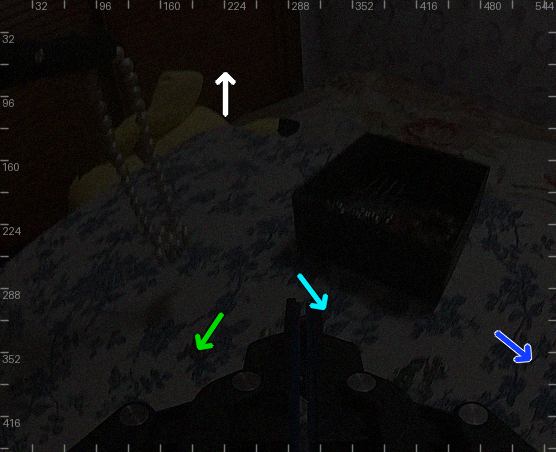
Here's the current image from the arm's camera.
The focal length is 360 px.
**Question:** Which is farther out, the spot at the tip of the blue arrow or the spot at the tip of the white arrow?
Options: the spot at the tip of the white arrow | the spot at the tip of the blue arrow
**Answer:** the spot at the tip of the white arrow

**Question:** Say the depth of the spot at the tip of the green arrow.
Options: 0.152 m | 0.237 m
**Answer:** 0.237 m

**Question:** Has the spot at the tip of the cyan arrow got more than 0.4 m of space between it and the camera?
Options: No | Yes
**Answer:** No

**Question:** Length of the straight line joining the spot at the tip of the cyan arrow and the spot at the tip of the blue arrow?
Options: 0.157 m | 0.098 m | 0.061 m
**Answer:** 0.157 m

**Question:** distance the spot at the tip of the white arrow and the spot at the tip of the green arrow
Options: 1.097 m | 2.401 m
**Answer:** 1.097 m

